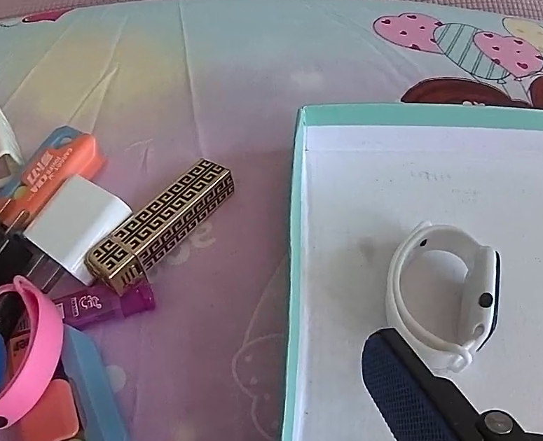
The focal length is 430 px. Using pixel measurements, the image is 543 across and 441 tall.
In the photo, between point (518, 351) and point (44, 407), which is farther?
point (518, 351)

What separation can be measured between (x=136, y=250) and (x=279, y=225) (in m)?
0.069

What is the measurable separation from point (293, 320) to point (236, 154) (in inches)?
4.35

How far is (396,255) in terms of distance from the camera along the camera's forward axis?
0.175 meters

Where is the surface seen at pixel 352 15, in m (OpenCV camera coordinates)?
(0.070, -0.158, 0.310)

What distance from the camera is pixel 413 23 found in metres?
0.304

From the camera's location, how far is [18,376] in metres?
0.133

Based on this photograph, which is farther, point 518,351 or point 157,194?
point 157,194

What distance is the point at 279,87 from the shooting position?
26.0cm

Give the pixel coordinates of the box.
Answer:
(487, 129)

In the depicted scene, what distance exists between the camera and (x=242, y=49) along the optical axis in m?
0.284

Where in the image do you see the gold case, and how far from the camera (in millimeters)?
(162, 224), 188 millimeters

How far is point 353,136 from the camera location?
218 mm

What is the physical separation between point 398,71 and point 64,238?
227mm

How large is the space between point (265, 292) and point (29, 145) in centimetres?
17.7

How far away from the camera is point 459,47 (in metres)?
0.284

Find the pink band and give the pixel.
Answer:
(33,359)

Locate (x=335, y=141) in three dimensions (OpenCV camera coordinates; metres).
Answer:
(0.034, -0.041, 0.221)

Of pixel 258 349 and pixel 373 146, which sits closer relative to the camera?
pixel 258 349

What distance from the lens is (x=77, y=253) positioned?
17.8 centimetres

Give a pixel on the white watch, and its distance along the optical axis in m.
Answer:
(445,290), 0.184 m
